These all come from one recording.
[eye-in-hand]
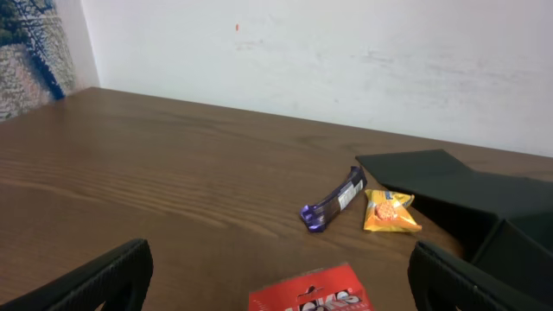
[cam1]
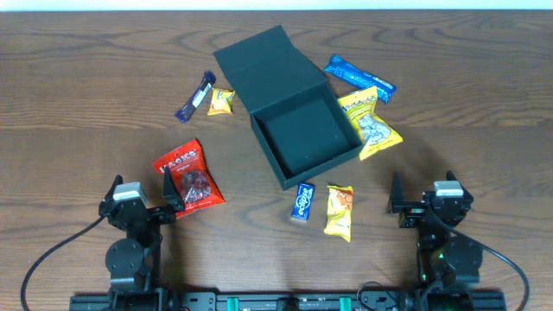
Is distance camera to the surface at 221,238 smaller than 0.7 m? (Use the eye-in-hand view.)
yes
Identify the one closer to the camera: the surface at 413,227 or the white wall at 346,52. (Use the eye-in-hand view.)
the surface at 413,227
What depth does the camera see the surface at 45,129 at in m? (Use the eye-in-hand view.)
approx. 0.481 m
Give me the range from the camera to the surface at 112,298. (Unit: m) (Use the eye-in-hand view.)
approx. 0.077 m
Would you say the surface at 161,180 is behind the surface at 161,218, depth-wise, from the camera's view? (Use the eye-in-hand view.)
yes
